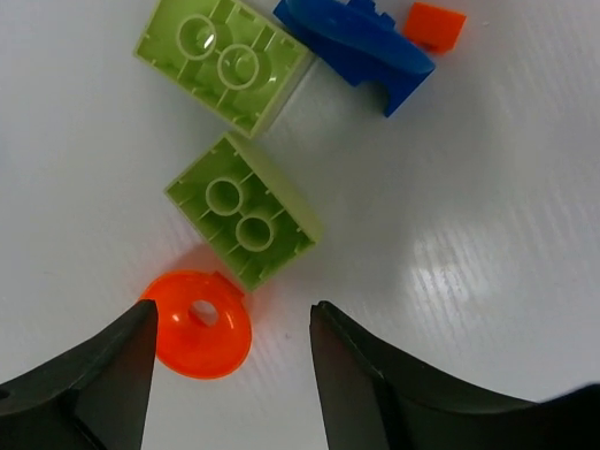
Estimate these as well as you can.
you're the gripper. is the lime green lego at (x=238, y=62) less than 0.1 m from your fingertips?
=> yes
What is the remaining forward travel for the fingers to reach the tiny orange square?
=> 0.053 m
Does reaching the tiny orange square mean moving the hand left or right?
=> right
